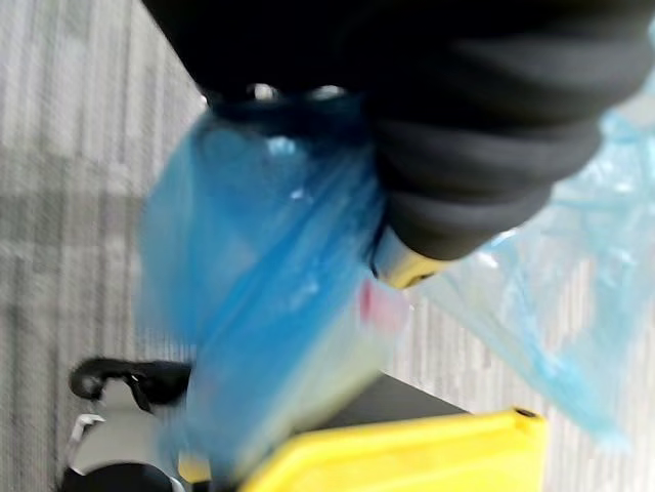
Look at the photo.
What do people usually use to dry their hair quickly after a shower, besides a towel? A hair dryer
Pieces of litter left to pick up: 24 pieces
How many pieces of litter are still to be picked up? 24 pieces
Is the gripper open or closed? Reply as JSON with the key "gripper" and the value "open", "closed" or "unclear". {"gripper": "unclear"}
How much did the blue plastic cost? The photo can't show what the blue plastic cost.
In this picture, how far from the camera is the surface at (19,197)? 43.1 cm
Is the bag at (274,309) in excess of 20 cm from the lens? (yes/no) No
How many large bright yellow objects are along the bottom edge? Just one
